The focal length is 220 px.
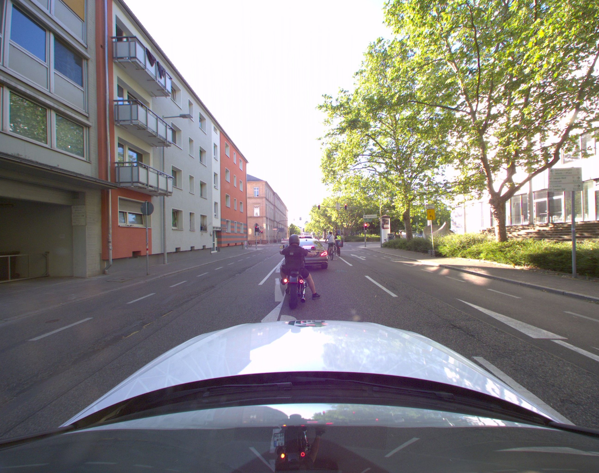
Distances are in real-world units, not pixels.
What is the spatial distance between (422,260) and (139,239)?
1559cm

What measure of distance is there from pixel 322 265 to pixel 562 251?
8800mm

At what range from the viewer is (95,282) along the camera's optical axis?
829 cm

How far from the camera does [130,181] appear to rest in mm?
9974

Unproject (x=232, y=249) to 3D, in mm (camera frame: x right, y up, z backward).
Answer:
(-8241, -1627, -26058)

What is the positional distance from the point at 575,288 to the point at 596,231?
11.3 meters

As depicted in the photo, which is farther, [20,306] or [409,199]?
[409,199]

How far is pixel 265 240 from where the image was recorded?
48546mm

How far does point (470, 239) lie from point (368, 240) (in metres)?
38.7

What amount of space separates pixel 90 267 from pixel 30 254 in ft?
8.31

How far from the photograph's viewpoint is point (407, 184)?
17419 mm

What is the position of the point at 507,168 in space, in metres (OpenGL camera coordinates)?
(10.85, 3.49, -11.92)

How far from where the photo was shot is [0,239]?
9.11 metres

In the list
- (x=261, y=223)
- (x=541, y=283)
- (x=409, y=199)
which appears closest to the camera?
(x=541, y=283)

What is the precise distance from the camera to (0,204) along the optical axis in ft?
30.0

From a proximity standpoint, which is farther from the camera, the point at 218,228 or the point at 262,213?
the point at 262,213

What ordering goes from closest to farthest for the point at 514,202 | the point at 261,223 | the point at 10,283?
the point at 10,283
the point at 514,202
the point at 261,223

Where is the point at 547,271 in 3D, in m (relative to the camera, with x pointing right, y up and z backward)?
(8.88, -1.29, -8.16)

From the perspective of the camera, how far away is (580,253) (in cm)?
761

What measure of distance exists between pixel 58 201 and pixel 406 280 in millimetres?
12976

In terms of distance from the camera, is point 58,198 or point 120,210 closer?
point 58,198

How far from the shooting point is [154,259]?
41.8ft

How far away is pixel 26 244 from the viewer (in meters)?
9.07
